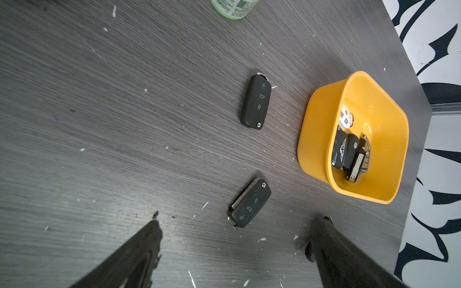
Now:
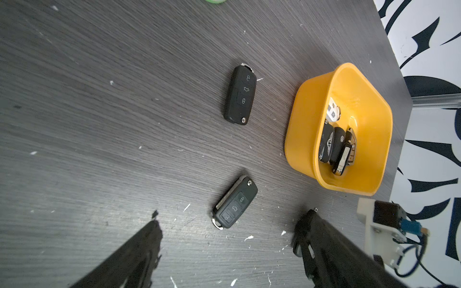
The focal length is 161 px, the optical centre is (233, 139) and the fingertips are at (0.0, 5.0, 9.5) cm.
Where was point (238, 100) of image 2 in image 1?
[254, 106]
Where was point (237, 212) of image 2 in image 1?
[252, 212]
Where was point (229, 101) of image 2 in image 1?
[245, 107]
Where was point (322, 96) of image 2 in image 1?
[334, 103]
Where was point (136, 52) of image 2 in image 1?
[166, 64]
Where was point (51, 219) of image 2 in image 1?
[92, 208]
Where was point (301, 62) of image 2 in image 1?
[314, 70]
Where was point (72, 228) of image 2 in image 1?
[108, 217]
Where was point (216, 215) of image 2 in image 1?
[232, 215]
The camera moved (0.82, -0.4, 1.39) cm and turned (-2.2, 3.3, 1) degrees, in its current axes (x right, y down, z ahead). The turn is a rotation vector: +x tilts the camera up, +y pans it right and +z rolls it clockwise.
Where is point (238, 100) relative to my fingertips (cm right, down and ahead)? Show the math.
In image 1: (254, 106)
Lens distortion: small
Corrected for the turn = (254, 106) rotated by (2.2, -3.3, -1) degrees = (244, 99)
Shift in x = 244 - 238 = 6 px, too small to triangulate
Depth by eye ~ 19.0 cm
Right of the camera ~ 0.5 cm
Down from the camera ~ -4.3 cm
Offset = (right, down, depth) - fingertips = (0.5, -4.3, 19.0) - (0.0, 5.0, 9.5) = (0.5, -9.3, 9.5) cm
Is that point where the fingertips would close? no
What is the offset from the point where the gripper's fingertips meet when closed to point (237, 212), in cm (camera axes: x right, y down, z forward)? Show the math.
In image 1: (252, 212)
Lens distortion: small
Corrected for the turn = (252, 212) rotated by (2.2, -3.3, -1) degrees = (244, 204)
Shift in y = 204 - 212 = -8 px, too small to triangulate
Depth by eye ~ 20.2 cm
Right of the camera ~ 0.5 cm
Down from the camera ~ 8.6 cm
Offset = (right, down, depth) - fingertips = (0.5, 8.6, 20.2) - (0.0, 5.0, 9.5) = (0.5, 3.6, 10.7) cm
Is that point where the fingertips would close? no
